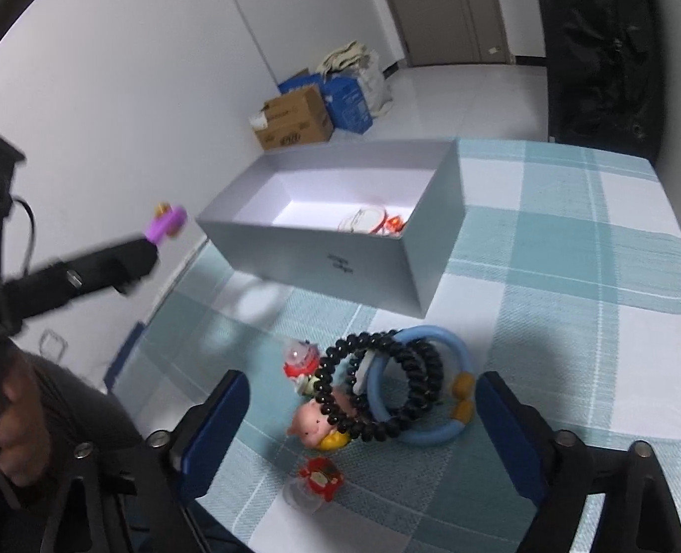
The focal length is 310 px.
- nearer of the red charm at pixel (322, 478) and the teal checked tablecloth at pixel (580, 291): the red charm
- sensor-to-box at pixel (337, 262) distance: 17cm
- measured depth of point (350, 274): 17cm
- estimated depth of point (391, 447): 13cm
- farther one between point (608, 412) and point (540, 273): point (540, 273)
